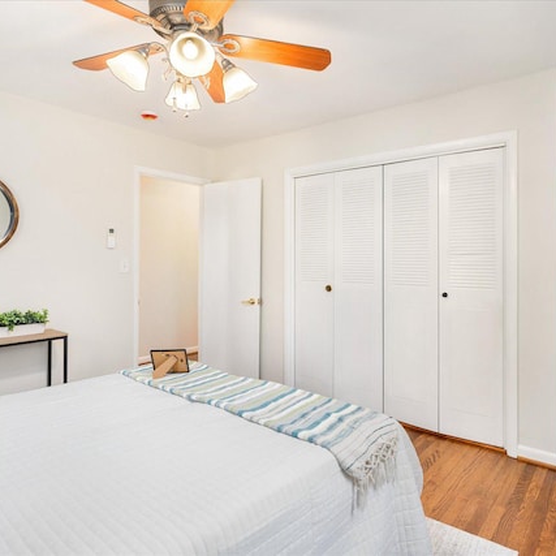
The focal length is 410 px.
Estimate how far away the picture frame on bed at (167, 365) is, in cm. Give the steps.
Edges: (151, 363), (189, 363)
Real span ≈ 21.0 cm
Span in the image = 189 - 151 = 38 px
Depth = focal length × real span / span in the image = 410 × 21.0 / 38 = 226.6 cm
